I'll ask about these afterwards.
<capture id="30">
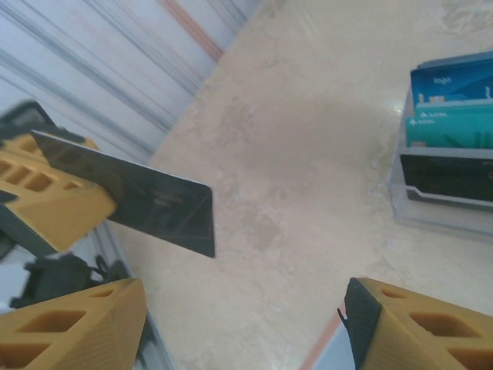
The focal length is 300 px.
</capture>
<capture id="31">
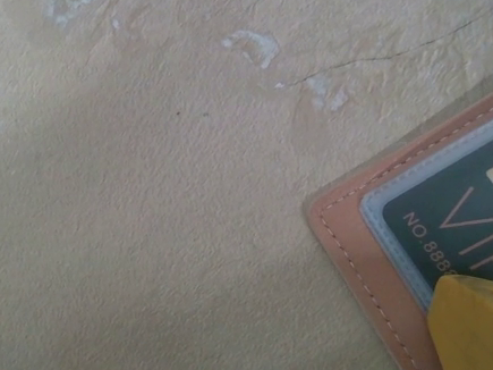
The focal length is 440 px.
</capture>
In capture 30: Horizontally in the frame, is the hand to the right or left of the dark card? Right
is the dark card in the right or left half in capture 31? Right
